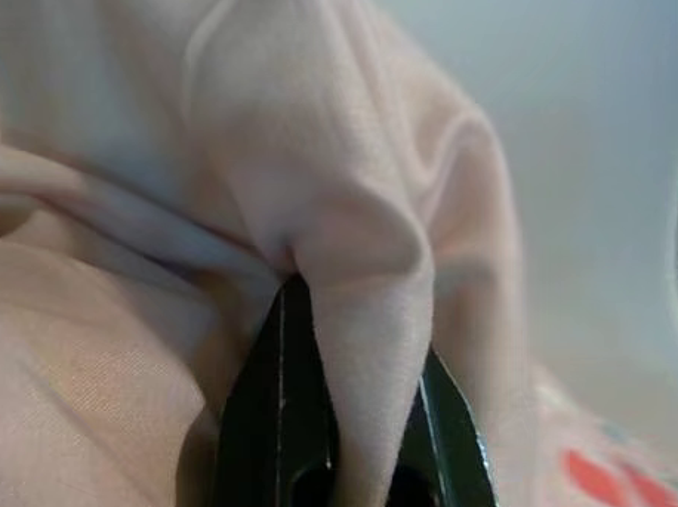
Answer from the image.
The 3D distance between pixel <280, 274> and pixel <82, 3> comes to 6.2 centimeters.
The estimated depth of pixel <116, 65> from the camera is 9.9 centimeters.
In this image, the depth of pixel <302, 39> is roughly 8.1 centimeters.
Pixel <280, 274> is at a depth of 9.3 centimeters.
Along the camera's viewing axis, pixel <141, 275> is 10.4 centimeters out.
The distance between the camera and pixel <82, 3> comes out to 10.3 centimeters.
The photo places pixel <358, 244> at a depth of 7.5 centimeters.
